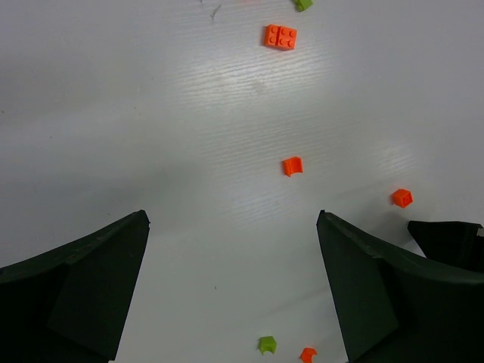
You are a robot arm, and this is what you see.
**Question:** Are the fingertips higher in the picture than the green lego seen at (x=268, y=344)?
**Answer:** Yes.

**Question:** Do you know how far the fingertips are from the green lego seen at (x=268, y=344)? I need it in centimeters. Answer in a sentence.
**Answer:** The Euclidean distance from the gripper fingertips to the green lego seen at (x=268, y=344) is 27 centimeters.

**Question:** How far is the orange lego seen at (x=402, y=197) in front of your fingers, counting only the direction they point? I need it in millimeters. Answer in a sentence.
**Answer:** The fingertips would draw level with the orange lego seen at (x=402, y=197) after a forward move of 129 millimeters.

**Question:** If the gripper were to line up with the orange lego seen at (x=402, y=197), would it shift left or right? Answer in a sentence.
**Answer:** The orange lego seen at (x=402, y=197) is positioned to the gripper's right.

